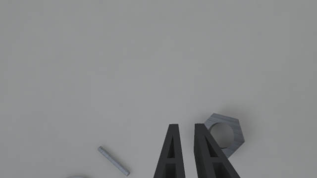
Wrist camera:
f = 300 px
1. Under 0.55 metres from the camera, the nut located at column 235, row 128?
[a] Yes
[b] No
[a]
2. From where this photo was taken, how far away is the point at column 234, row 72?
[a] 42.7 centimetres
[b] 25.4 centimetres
[b]
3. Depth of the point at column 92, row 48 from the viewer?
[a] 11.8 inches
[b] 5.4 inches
[a]
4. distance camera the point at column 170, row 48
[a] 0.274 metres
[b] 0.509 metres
[a]
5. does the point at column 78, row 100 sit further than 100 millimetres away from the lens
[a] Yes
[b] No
[a]
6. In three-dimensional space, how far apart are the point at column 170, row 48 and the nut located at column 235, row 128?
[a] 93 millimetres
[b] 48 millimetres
[a]
